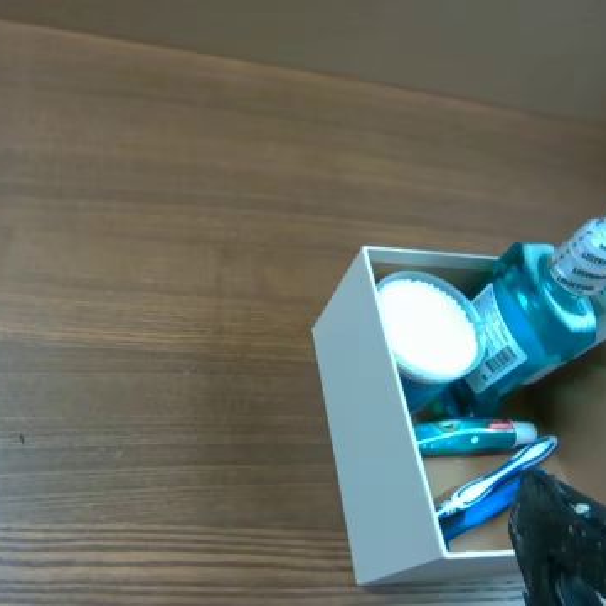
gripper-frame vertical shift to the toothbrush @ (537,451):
189 mm down.
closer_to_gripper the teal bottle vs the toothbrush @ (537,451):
The teal bottle.
